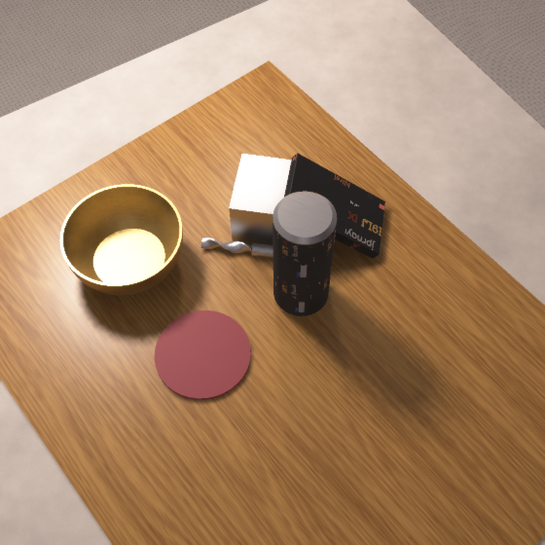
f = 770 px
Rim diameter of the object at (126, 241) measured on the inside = 110 mm
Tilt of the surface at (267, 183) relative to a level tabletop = 0 degrees
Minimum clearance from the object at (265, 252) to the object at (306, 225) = 10 mm
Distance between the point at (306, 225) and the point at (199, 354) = 171 mm
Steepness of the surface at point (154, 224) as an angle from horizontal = 49 degrees
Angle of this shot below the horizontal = 59 degrees
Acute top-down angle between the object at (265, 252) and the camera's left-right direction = 9 degrees
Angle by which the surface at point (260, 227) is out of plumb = 0 degrees
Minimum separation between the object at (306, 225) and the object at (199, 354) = 41 mm
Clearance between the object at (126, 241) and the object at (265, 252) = 24 mm
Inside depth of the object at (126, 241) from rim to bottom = 45 mm
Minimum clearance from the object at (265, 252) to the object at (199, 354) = 67 mm
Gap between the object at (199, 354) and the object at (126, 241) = 37 mm
